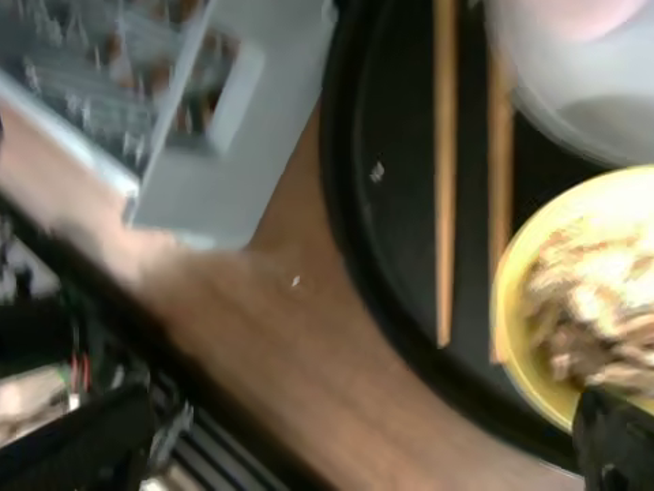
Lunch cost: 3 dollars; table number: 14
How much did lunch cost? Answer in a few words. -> 3 dollars
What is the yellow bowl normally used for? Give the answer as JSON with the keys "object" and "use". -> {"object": "yellow bowl", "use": "holding food"}
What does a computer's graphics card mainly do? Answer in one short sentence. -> It processes and produces the images shown on the screen.
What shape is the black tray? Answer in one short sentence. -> The black tray looks round.
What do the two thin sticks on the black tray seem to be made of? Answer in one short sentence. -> They seem to be made of wood.
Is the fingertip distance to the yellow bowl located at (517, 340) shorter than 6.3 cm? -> No.
